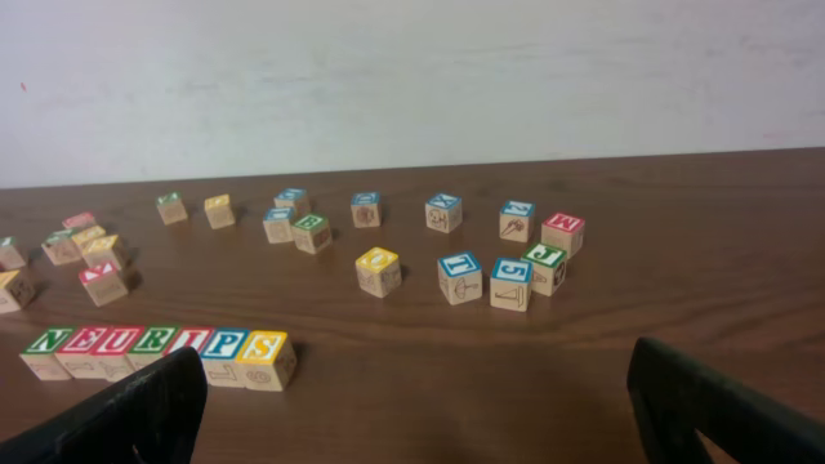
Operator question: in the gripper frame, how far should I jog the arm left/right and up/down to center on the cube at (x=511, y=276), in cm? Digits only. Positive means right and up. 8.2, -10.4
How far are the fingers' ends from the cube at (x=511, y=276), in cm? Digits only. 25.8
